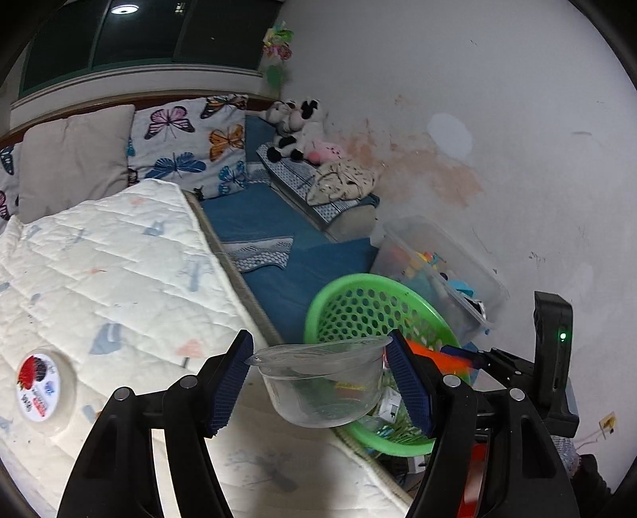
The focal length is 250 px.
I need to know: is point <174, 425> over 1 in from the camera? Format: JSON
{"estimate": true}
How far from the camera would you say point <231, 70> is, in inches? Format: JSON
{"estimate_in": 50.4}
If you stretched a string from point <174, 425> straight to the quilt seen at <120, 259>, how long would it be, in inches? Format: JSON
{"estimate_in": 12.3}
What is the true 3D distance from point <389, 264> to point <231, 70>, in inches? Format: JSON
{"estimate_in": 70.5}
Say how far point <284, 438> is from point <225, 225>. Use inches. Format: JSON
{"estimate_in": 33.3}
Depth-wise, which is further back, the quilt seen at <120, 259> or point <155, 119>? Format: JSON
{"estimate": "point <155, 119>"}
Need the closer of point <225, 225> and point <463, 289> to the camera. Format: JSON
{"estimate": "point <463, 289>"}
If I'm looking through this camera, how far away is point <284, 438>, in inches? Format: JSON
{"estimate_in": 7.0}
